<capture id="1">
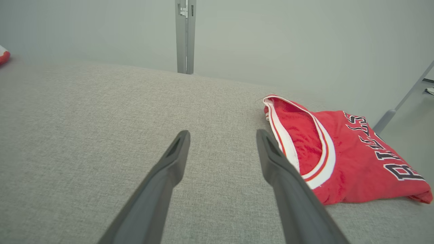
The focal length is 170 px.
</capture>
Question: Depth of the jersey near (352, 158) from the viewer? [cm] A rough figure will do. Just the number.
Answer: 22

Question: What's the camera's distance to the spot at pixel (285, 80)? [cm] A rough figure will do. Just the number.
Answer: 73

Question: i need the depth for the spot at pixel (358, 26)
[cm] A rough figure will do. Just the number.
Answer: 58

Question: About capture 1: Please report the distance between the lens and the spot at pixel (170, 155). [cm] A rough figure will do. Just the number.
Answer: 9

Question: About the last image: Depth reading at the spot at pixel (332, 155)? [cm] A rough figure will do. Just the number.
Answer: 21

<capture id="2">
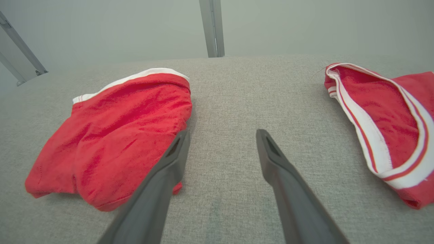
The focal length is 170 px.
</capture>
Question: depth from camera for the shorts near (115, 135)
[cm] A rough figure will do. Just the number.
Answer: 17

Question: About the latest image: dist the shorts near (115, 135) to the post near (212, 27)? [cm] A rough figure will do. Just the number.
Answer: 60

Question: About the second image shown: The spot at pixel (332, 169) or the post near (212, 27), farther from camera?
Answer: post near (212, 27)

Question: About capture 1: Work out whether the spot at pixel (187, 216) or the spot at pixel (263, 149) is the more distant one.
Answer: spot at pixel (187, 216)

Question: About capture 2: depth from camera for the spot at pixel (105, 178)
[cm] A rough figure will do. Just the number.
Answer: 14

